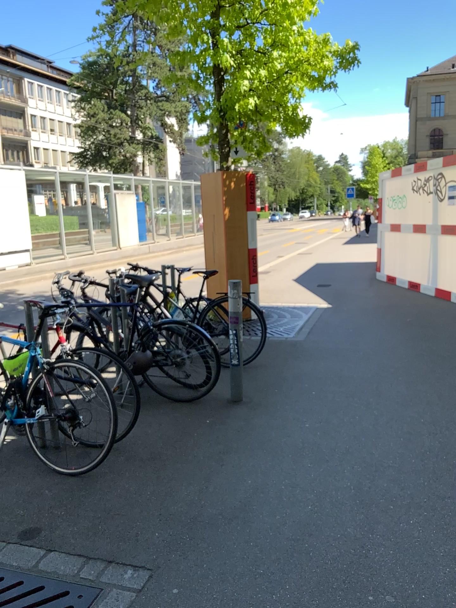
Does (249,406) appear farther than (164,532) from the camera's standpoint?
Yes

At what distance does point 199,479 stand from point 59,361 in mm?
1098

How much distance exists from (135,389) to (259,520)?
3.88 ft

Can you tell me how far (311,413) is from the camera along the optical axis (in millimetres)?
3660

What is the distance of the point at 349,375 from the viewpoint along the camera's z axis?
175 inches

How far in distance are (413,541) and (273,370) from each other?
2581mm

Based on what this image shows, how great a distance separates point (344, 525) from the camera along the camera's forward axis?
2.34 metres

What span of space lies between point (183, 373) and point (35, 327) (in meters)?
1.21

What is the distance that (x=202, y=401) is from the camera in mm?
4023

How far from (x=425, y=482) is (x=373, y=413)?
37.6 inches

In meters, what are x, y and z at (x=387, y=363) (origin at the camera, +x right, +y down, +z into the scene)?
(1.46, 0.57, 4.72)

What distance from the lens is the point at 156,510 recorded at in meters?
2.54

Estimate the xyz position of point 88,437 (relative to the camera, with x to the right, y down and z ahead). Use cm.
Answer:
(-95, 90, 342)

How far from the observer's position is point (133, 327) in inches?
154

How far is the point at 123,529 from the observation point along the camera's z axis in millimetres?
2398

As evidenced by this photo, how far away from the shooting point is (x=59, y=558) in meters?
2.24

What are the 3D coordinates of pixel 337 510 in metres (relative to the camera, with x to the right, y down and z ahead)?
(0.52, 1.00, 2.45)

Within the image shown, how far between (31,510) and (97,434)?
882 millimetres

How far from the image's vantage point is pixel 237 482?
276 centimetres
